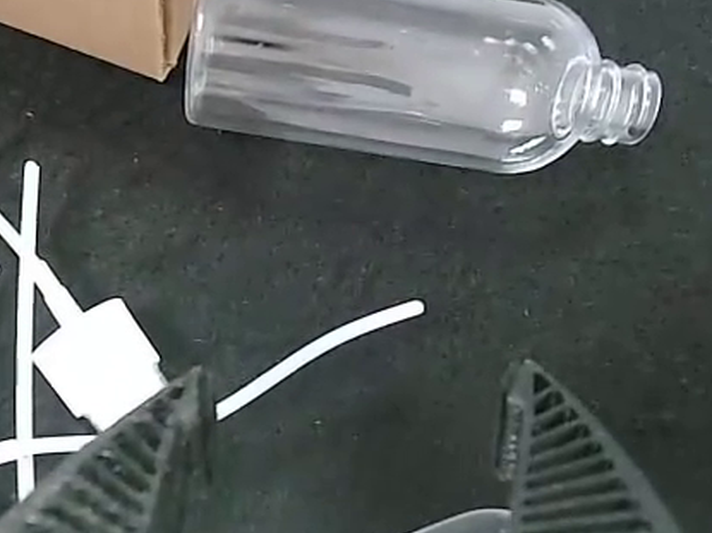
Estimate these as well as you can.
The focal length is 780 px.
Not the pixel distance, the real one: how far is pixel [616, 515] from pixel [292, 148]? -> approximately 13 cm
Pixel [268, 357] closer than pixel [592, 489]? Write 1 for yes and 0 for no. -> 0
How far does pixel [333, 340] sit from pixel [690, 240]? -> approximately 10 cm
Measure the straight-line distance from pixel [268, 357] to pixel [592, 489]. -> approximately 10 cm
